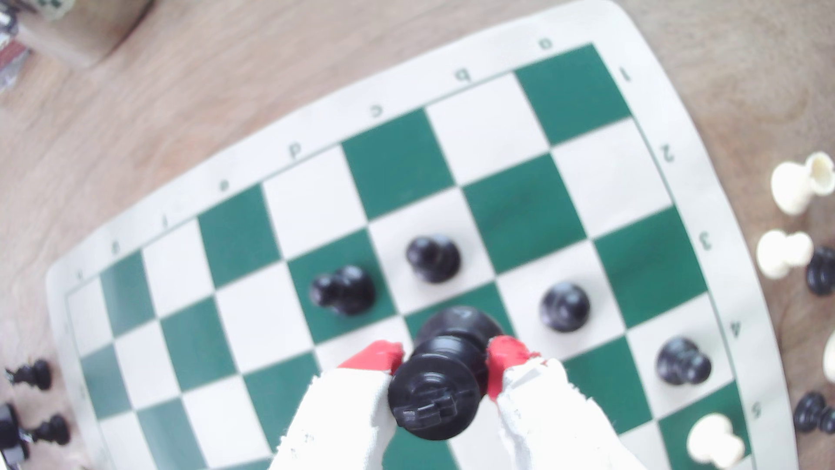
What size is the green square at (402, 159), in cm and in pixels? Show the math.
Actual size ≈ 3.5 cm
Opposite edges: (354, 180), (438, 145)
Apparent size = sqrt((438 - 354)^2 + (180 - 145)^2) = 91 px
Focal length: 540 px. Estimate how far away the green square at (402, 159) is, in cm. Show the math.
Distance = focal length * actual size / apparent size = 540 * 3.5 / 91 = 20.8 cm
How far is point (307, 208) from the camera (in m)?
0.210
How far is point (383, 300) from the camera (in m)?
0.200
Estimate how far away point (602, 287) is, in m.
0.187
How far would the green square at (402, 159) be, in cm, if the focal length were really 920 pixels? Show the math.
Distance = focal length * actual size / apparent size = 920 * 3.5 / 91 = 35.4 cm
